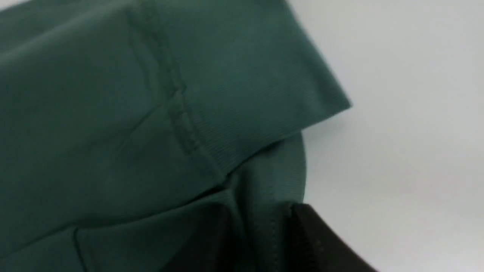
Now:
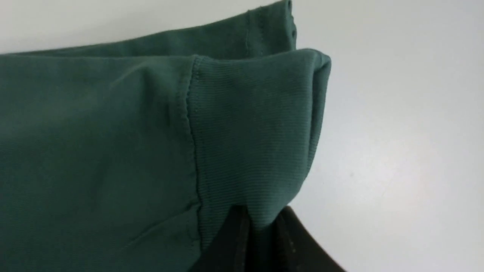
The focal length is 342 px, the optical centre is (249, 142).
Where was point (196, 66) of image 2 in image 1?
out of view
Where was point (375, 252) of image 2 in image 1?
out of view
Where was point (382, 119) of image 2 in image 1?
out of view
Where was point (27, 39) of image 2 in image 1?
out of view
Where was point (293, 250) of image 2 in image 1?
on the gripper
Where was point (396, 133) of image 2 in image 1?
out of view
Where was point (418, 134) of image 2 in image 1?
out of view
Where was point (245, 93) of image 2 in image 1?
out of view
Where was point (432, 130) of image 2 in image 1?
out of view
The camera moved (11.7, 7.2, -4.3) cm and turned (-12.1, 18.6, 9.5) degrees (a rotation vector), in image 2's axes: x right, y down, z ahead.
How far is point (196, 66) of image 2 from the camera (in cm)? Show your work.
Match in image 1: out of view, so can't triangulate
Depth ≈ 13.8 cm
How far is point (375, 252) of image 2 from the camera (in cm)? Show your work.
Match in image 1: out of view, so can't triangulate
Depth ≈ 18.7 cm
